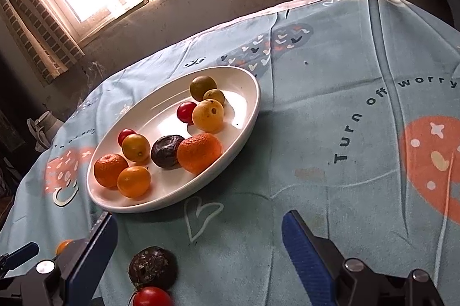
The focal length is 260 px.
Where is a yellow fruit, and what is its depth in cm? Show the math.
Position in the image: (208, 114)
Edge pixels: (192, 116), (223, 116)
Size in the image = 223 - 192 = 31 px
True size ≈ 3.6 cm
Distance = focal length × true size / size in the image = 260 × 3.6 / 31 = 30.2 cm
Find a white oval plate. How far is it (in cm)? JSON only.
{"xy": [153, 118], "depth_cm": 40.3}
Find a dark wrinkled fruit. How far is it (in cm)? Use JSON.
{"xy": [153, 267], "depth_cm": 19.1}
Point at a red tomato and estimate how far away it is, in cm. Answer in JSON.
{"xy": [153, 304], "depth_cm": 16.3}
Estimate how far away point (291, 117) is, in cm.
25.6
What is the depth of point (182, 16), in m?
1.04
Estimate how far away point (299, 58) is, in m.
0.31
